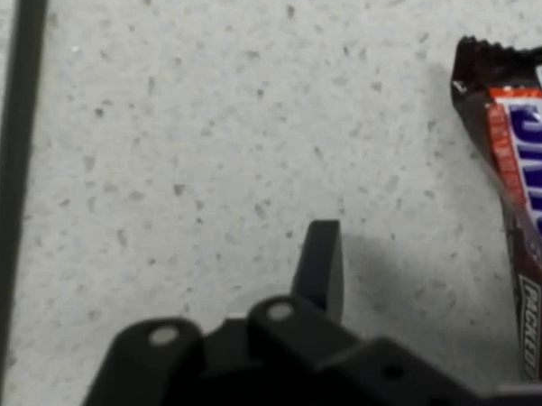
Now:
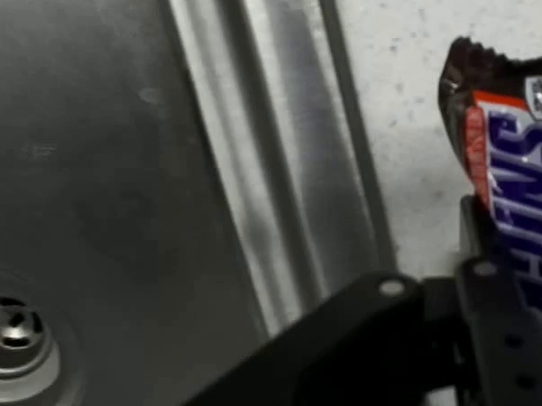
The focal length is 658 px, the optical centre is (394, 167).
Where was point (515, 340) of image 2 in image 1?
on the gripper
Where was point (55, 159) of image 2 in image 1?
out of view
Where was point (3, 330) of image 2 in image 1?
out of view
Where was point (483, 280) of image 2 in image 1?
on the gripper
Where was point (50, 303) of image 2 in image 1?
out of view
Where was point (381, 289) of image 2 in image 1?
on the gripper
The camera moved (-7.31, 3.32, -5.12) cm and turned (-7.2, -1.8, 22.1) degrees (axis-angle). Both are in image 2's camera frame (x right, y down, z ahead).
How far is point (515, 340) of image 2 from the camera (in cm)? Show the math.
Match in image 1: it moves with the camera, so can't triangulate
Depth by eye ~ 9.9 cm
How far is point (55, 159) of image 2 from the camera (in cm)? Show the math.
Match in image 1: out of view, so can't triangulate
Depth by eye ~ 33.4 cm
